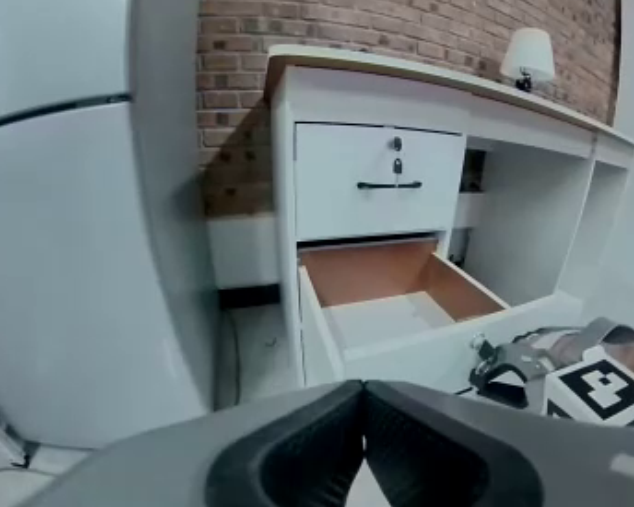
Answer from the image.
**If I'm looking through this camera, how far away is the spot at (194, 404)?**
approximately 0.502 m

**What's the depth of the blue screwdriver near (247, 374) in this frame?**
This photo doesn't show any blue screwdriver.

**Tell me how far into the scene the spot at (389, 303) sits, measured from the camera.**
approximately 0.569 m

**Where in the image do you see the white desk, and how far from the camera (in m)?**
(399, 80), 0.378 m

